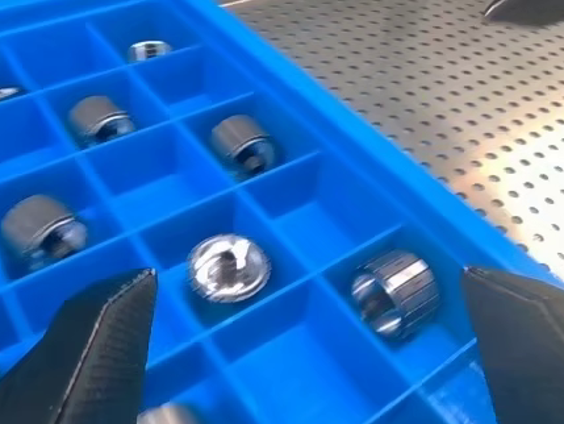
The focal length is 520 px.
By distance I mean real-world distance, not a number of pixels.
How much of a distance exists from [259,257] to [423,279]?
0.219ft

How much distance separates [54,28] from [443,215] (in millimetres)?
241

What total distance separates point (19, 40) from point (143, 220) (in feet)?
0.445

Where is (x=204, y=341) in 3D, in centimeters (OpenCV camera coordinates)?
(-2.7, 4.6, 17.7)

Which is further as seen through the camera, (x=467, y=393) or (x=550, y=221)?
(x=550, y=221)

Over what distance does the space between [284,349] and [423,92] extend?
24.3 cm

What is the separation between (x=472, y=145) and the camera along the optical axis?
0.345 metres

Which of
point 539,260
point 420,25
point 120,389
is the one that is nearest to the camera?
point 120,389

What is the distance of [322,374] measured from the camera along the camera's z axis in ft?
0.667

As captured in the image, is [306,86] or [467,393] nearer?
[467,393]

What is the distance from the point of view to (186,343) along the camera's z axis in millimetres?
177

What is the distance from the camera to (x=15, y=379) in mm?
62

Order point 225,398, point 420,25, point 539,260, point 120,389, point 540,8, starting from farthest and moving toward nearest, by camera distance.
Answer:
point 420,25
point 539,260
point 540,8
point 225,398
point 120,389

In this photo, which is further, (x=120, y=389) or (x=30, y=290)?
(x=30, y=290)

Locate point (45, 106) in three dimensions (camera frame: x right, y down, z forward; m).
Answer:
(-0.120, -0.054, 0.256)

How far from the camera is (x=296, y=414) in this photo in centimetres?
19.2

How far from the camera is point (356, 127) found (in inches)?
9.31

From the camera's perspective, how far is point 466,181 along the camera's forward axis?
0.317 metres

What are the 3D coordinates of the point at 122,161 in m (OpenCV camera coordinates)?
(-0.078, -0.025, 0.249)

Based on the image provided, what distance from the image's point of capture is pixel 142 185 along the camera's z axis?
263 millimetres

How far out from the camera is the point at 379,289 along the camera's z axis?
8.23 inches

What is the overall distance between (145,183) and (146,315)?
179mm

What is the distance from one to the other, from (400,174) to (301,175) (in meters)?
0.053
